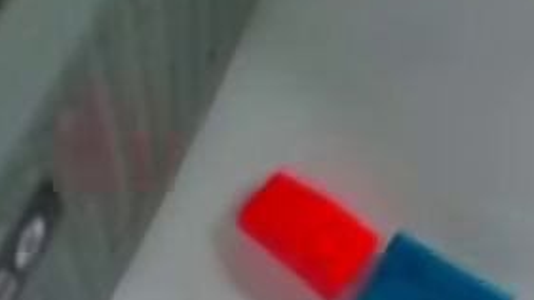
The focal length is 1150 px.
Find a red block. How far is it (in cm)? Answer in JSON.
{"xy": [291, 219], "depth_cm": 28.0}
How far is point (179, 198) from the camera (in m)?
0.298
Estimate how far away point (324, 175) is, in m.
0.298
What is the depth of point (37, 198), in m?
0.180
